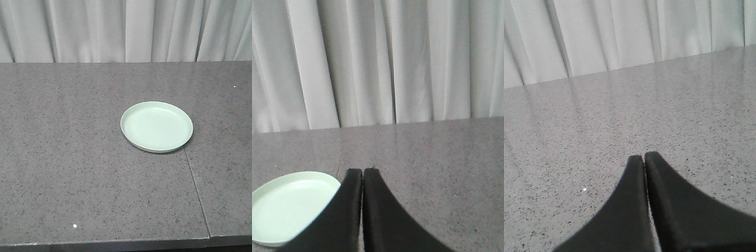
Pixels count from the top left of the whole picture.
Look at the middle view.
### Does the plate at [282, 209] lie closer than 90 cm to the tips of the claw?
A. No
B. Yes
B.

